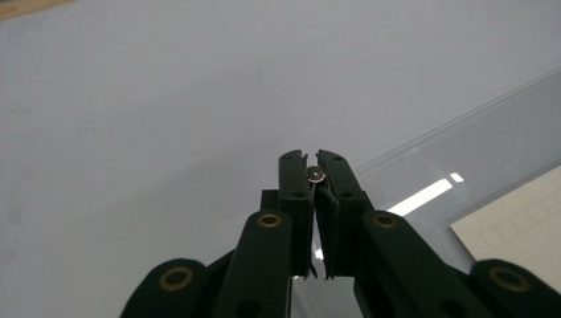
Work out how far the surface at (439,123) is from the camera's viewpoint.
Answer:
176 mm
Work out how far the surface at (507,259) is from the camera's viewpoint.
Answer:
141 mm
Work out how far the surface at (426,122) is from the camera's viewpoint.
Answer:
176 mm
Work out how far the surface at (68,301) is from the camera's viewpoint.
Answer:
129 mm
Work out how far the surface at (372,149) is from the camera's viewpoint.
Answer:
168 mm
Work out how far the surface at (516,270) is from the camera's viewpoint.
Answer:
57 mm
